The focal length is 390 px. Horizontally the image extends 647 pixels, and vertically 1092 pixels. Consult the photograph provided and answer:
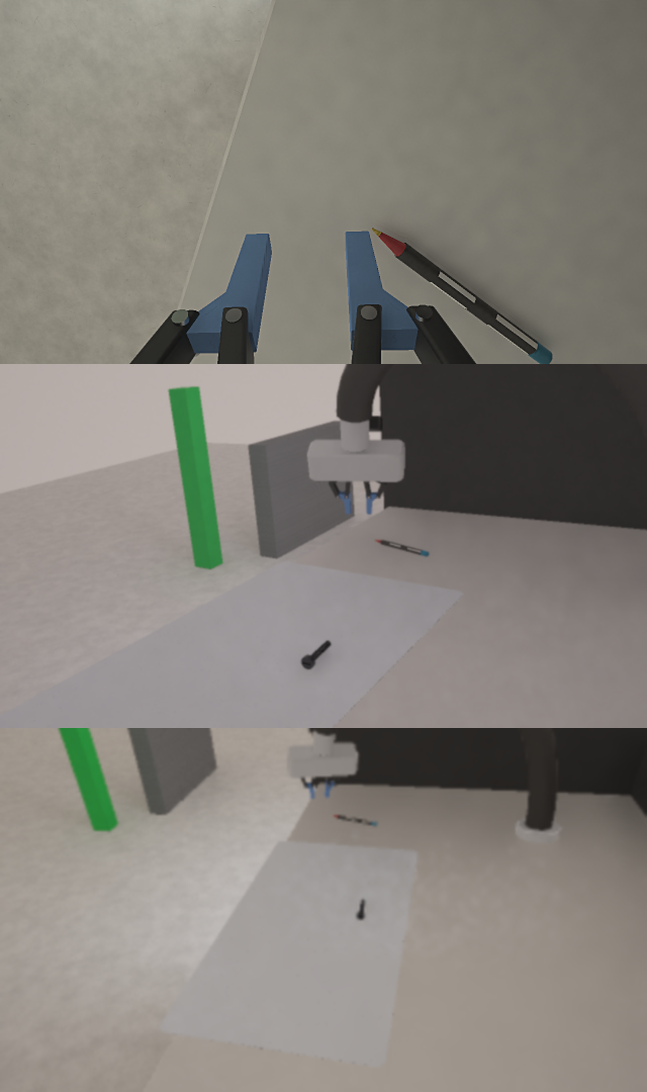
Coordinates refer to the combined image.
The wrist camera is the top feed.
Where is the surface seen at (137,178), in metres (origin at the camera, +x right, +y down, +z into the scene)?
(-0.433, -0.008, 0.899)

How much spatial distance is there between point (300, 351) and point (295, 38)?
0.539ft

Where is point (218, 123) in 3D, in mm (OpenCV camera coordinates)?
(-231, -127, 849)

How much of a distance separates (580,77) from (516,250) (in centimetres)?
8.4

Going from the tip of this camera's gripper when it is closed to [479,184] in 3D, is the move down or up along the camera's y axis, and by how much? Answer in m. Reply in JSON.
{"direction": "up", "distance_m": 0.021}

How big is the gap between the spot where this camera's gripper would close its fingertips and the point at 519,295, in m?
0.125

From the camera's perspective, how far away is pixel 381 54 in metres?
0.168

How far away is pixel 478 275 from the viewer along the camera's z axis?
19.6cm

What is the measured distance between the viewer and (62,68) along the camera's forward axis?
32.85 inches

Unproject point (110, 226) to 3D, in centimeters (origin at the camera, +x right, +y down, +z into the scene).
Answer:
(-51.7, 10.9, 94.0)

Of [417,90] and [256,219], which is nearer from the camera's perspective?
[417,90]

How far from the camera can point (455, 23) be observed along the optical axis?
0.162 metres

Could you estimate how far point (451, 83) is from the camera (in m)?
0.169

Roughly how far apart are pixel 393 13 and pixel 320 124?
0.185 feet

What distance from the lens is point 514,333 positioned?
0.195 meters

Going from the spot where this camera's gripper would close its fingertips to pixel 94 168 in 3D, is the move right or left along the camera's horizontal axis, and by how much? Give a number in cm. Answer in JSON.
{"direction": "left", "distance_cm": 52.5}

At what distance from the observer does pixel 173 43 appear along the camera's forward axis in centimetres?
80.5

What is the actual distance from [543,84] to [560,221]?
66mm

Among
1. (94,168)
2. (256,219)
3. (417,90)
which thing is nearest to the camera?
(417,90)

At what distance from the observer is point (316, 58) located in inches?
6.69

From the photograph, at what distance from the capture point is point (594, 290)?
0.637 ft

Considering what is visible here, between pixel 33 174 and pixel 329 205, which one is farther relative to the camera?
pixel 33 174

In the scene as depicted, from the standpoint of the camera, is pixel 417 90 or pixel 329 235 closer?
pixel 417 90

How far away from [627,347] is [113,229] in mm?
997

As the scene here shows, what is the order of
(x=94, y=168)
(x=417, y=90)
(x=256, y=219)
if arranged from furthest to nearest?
(x=94, y=168), (x=256, y=219), (x=417, y=90)

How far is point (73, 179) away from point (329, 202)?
93.0 centimetres

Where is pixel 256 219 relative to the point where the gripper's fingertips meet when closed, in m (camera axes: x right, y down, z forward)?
(-0.028, -0.004, 0.053)
